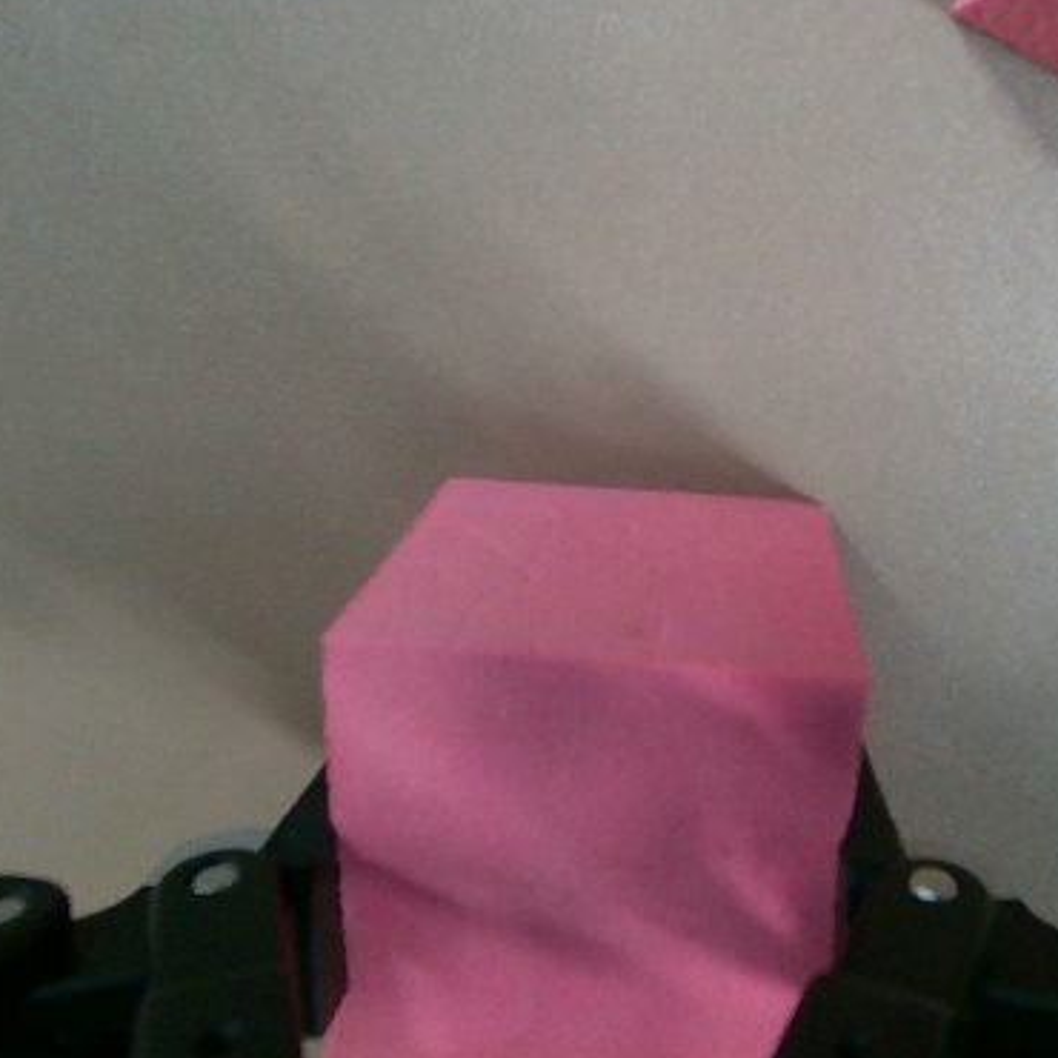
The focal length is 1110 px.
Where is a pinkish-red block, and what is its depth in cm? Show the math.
Position in the image: (599, 693)
Edges: (330, 773), (856, 773)
Size in pixels = 856 - 330 = 526 px
Real size: about 5.7 cm
Distance = focal length * real size / size in pixels = 1110 * 5.7 / 526 = 12.0 cm
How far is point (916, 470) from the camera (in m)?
0.172
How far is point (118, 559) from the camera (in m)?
0.180
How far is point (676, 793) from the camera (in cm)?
12.0
